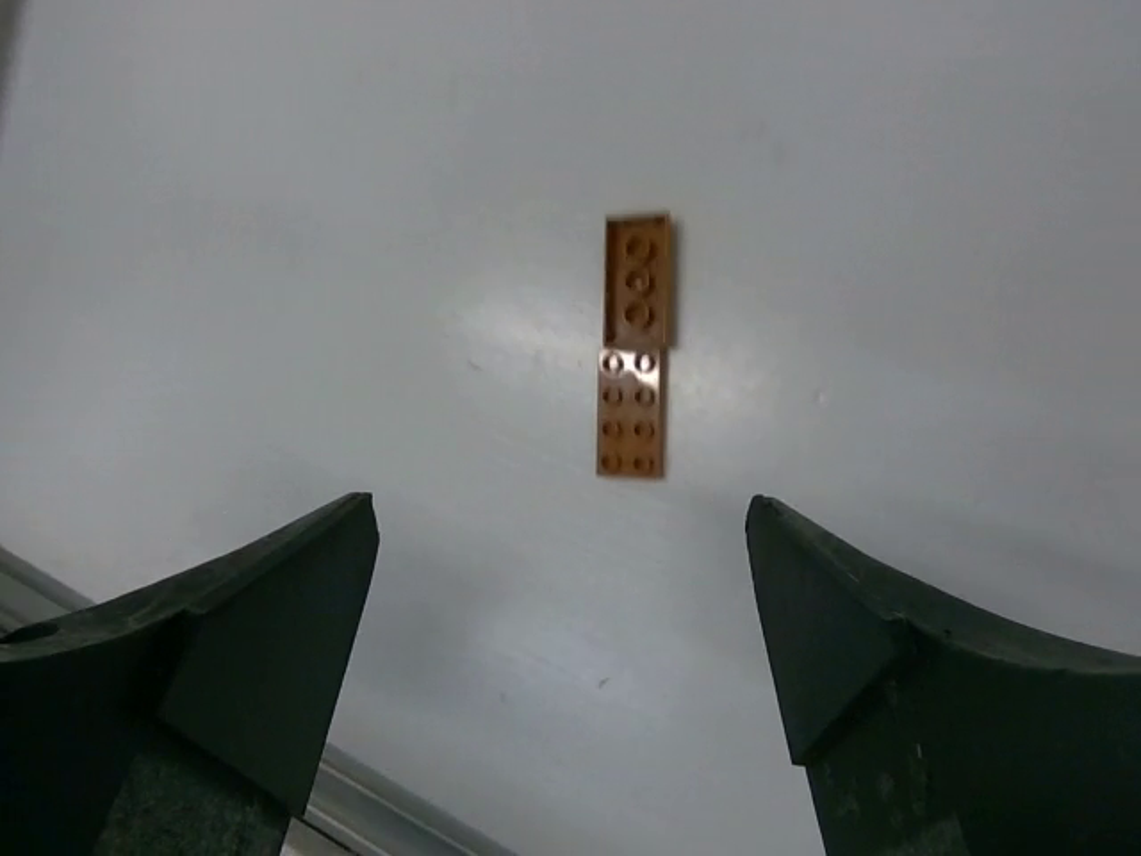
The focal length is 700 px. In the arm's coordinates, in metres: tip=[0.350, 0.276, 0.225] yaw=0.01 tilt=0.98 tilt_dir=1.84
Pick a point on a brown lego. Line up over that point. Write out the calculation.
Brown lego: at (632, 375)
Spot straight below the gripper: (725, 487)
Error right in the picture ≈ -0.043 m
Error up in the picture ≈ 0.054 m
Picture right, in the arm's axes = (cos(yaw), sin(yaw)) = (cos(0.01), sin(0.01)) = (1.000, 0.010)
Picture up, in the arm's axes = (-sin(yaw), cos(yaw)) = (-0.010, 1.000)
Move = error right × picture right + error up × picture up = -0.043 × (1.000, 0.010) + 0.054 × (-0.010, 1.000) = (-0.044, 0.054) m
New position = tip + move = (0.350, 0.276) + (-0.044, 0.054) = (0.306, 0.330) m
Length of the move = √((-0.044)² + 0.054²) = 0.070 m
Lined up before the move (within 0.02 m)? 0.070 ≥ 0.02, so no
